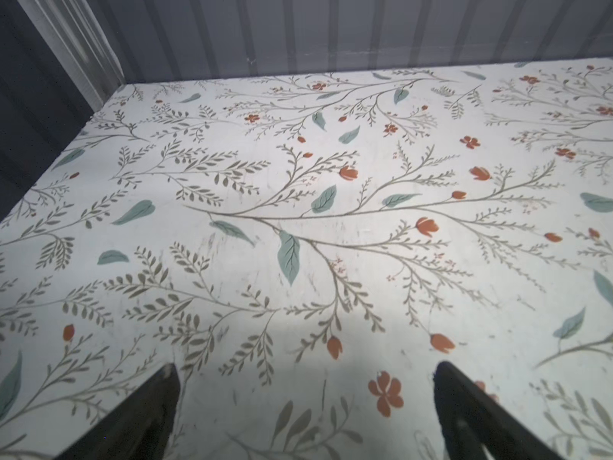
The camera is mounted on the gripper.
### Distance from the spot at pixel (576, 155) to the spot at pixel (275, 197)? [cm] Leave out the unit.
25.4

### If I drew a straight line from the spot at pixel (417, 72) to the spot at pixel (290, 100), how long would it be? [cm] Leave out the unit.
16.1

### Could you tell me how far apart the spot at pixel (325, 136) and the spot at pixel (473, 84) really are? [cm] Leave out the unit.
18.8

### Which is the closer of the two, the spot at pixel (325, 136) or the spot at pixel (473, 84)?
spot at pixel (325, 136)

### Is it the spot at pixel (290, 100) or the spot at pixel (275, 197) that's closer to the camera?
spot at pixel (275, 197)

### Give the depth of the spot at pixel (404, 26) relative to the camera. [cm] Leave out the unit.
33.2

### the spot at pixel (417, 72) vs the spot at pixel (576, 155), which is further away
spot at pixel (417, 72)

